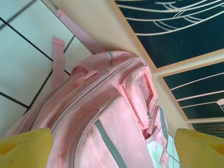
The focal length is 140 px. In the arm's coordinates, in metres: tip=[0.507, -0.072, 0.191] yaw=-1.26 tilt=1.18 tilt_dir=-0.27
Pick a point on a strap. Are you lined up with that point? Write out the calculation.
Strap: at (57, 56)
Spot straight below the gripper: (12, 140)
Offset right in the image ≈ 0.037 m
Offset up in the image ≈ 0.161 m
Image right, in the arm's axes = (cos(yaw), sin(yaw)) = (cos(-1.26), sin(-1.26)) = (0.306, -0.952)
Image up, in the arm's axes = (-sin(yaw), cos(yaw)) = (0.952, 0.306)
Move = offset right × image right + offset up × image up = 0.037 × (0.306, -0.952) + 0.161 × (0.952, 0.306) = (0.165, 0.014) m
Goal = tip + move = (0.507, -0.072) + (0.165, 0.014) = (0.672, -0.058) m
Distance to move = √(0.165² + 0.014²) = 0.166 m
Lined up (within 0.02 m)? 0.166 ≥ 0.02, so no
